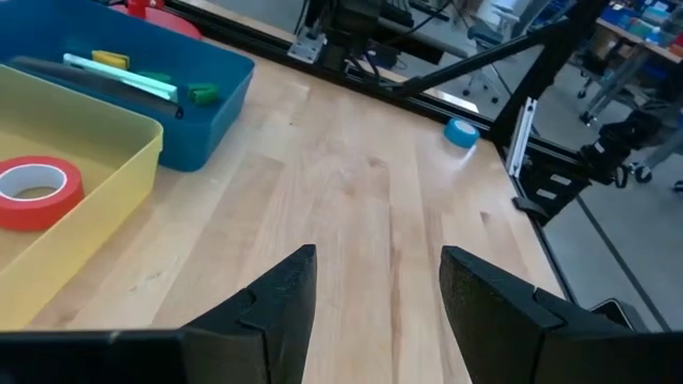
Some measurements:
Does a move to the right take the gripper away from the yellow plastic bin at (x=58, y=123)?
Answer: yes
Which way — right or left — should the gripper move to line up with the orange tape roll?
Answer: left
If the camera-carrying gripper advances 20 cm, do the fingertips stop short of the point even with the orange tape roll?
Answer: no
